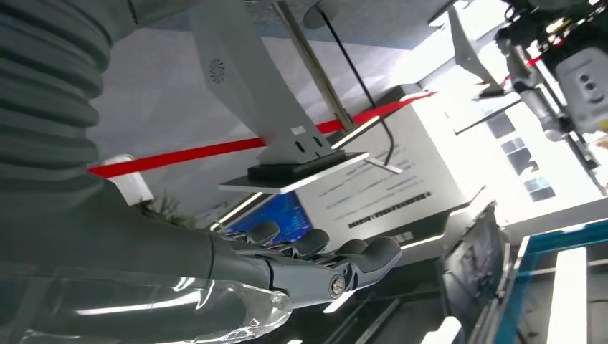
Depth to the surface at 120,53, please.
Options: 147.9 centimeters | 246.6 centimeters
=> 147.9 centimeters
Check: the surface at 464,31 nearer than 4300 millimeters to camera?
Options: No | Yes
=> Yes
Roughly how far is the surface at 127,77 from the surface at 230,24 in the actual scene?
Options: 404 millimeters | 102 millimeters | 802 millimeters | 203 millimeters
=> 802 millimeters
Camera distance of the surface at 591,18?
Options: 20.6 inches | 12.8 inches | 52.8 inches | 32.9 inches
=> 52.8 inches
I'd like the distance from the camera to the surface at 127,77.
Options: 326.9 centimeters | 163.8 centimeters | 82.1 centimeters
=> 163.8 centimeters
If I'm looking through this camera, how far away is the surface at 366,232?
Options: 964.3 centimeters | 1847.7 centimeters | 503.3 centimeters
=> 503.3 centimeters
